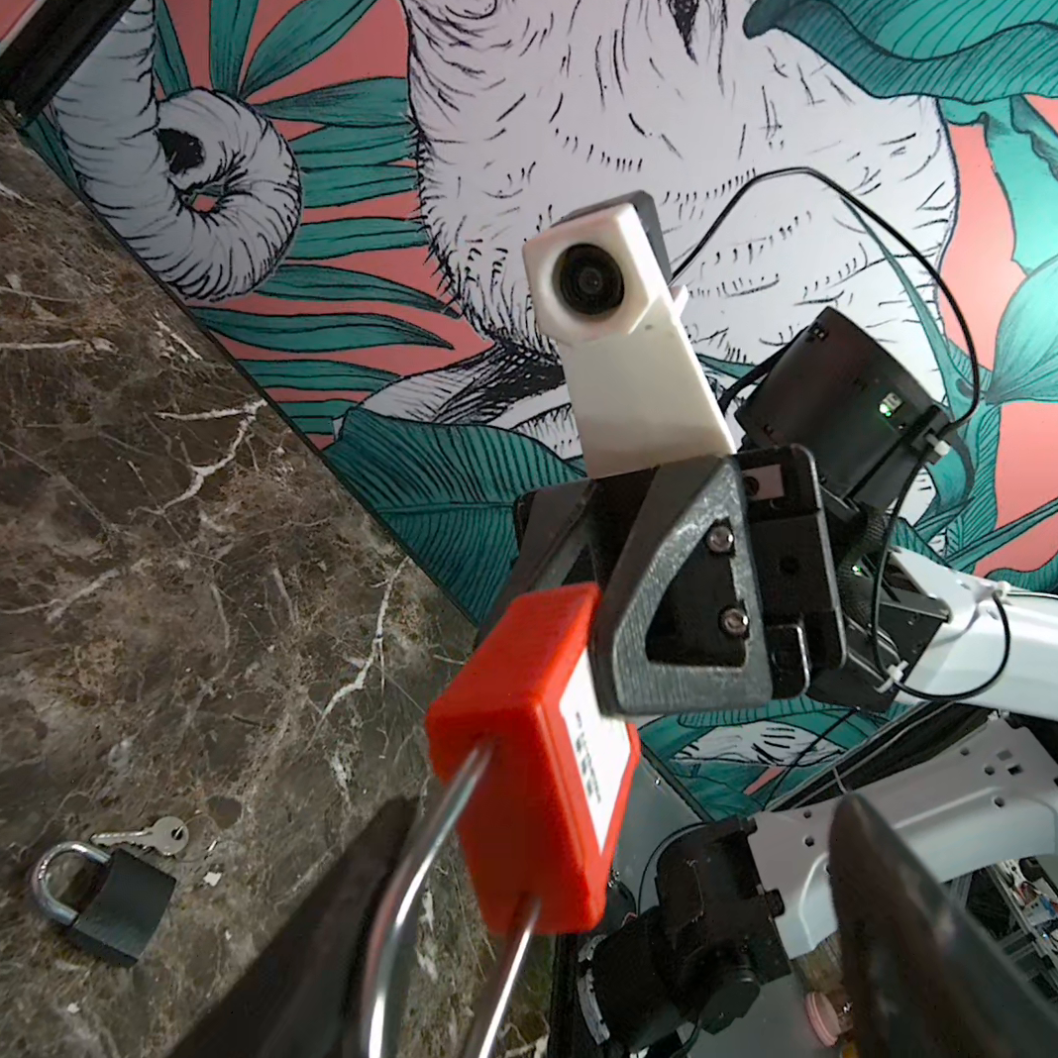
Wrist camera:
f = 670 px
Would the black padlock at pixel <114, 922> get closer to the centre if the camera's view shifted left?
yes
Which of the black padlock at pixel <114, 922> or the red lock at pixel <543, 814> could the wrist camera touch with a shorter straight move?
the red lock
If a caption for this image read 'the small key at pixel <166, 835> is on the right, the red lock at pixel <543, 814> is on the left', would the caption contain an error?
yes
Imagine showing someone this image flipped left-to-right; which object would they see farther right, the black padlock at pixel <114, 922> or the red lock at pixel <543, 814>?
the black padlock
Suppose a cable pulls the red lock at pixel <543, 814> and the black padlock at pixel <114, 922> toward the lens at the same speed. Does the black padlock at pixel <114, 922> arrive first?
no
